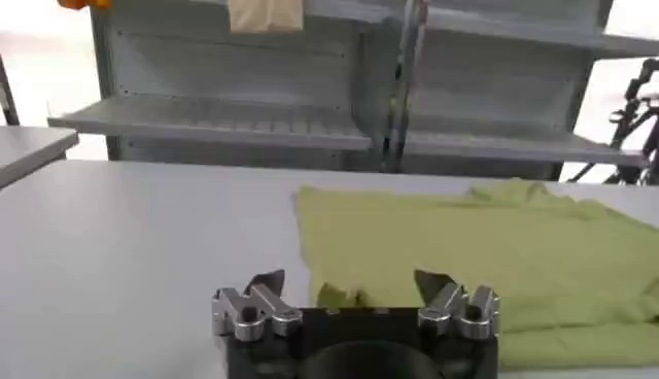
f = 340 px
I want to know how far pixel (x=67, y=284) is from the camera. Give it in cm.
~27.9 cm.

which one closer to camera, pixel (x=185, y=29) or pixel (x=507, y=205)?
Pixel (x=507, y=205).

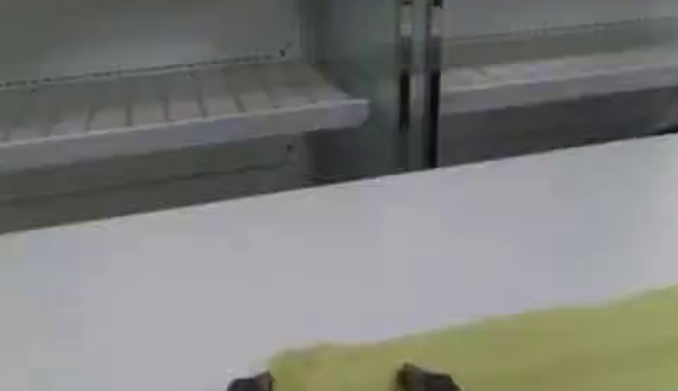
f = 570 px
I want to know how far pixel (x=14, y=85) is from the camera. Give it in cm.
~103.9 cm.

which one closer to camera, pixel (x=440, y=25) or pixel (x=75, y=211)?
Pixel (x=440, y=25).

